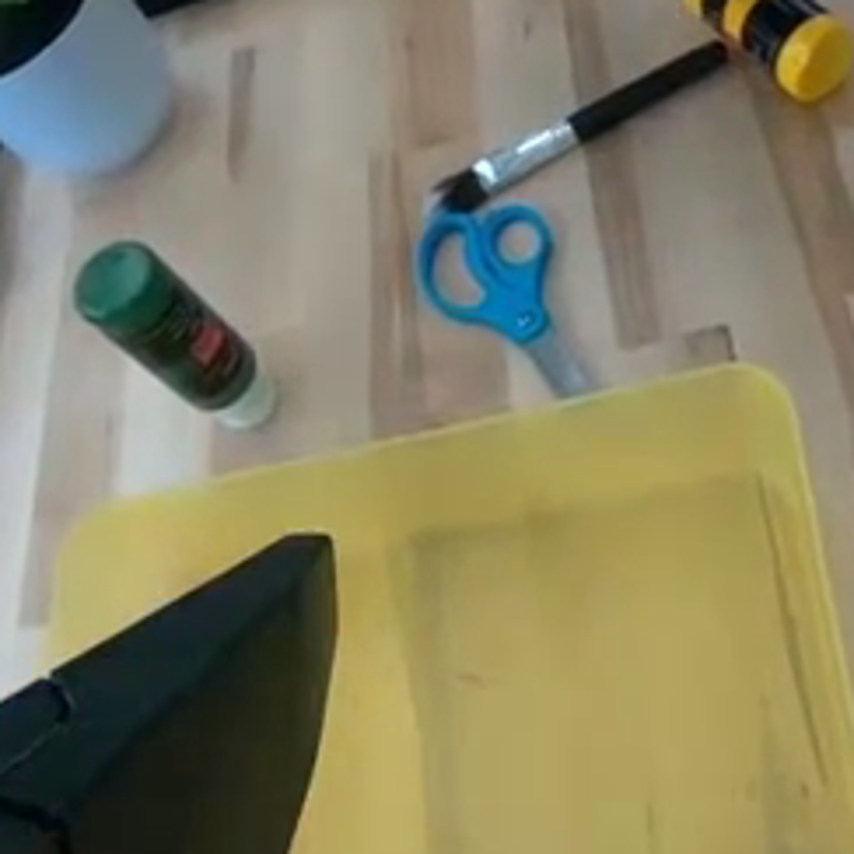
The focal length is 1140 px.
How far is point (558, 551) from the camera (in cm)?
40.6
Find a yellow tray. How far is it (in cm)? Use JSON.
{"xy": [593, 817], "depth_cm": 36.1}
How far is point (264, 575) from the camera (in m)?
0.094
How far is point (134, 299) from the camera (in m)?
0.392
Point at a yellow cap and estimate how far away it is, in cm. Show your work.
Position in the image: (820, 47)
Edges: (785, 89), (845, 29)
Size in pixels = sqrt((845 - 785)**2 + (89 - 29)**2) = 85 px
True size ~ 3.2 cm
Distance from the camera = focal length * true size / size in pixels = 1140 * 3.2 / 85 = 42.9 cm
